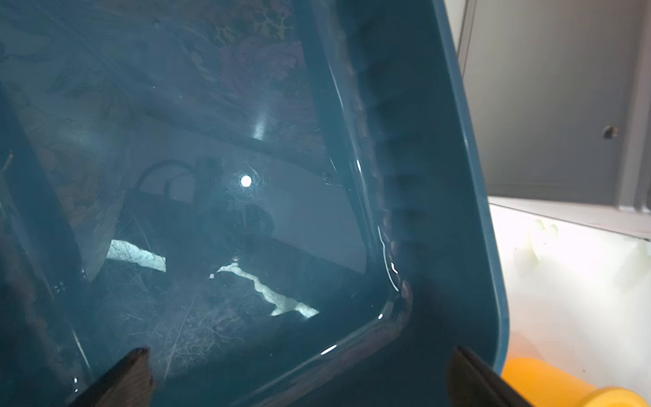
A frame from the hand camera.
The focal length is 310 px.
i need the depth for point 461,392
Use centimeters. roughly 9.4 cm
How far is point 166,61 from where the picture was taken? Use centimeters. roughly 16.4 cm
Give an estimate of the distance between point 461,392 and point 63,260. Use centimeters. roughly 19.1 cm
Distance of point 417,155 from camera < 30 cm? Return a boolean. true
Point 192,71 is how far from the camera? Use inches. roughly 6.7 in
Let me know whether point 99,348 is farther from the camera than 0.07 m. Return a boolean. true
